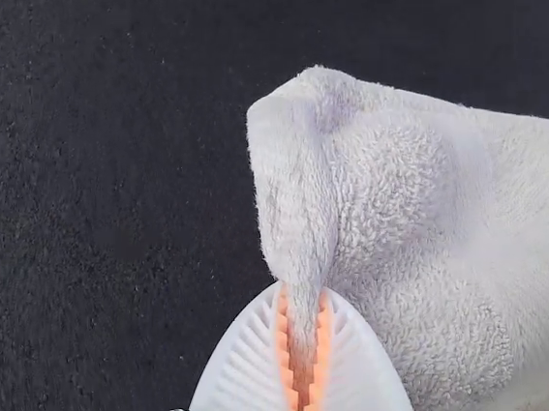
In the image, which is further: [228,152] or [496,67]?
[496,67]

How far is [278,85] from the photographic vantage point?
20.2 cm

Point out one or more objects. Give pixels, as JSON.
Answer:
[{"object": "towel", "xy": [410, 180]}]

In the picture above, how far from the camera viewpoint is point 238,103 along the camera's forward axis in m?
0.199

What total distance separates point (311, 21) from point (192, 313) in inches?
4.95

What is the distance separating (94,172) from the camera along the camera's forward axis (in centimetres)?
18.7

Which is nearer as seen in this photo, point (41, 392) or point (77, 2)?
point (41, 392)

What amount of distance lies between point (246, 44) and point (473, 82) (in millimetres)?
98

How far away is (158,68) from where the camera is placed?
7.86 inches

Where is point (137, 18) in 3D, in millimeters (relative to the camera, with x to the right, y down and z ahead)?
(-59, -78, 204)

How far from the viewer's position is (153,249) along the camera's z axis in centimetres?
18.3

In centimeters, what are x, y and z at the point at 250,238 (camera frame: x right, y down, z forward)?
(-0.8, 1.1, 18.7)

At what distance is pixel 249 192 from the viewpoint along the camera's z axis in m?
0.191

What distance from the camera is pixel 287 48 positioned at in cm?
20.6

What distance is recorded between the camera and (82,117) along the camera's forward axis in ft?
0.630

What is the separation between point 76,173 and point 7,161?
3.3cm

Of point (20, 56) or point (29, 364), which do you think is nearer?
point (29, 364)

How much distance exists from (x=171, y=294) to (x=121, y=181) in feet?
0.148
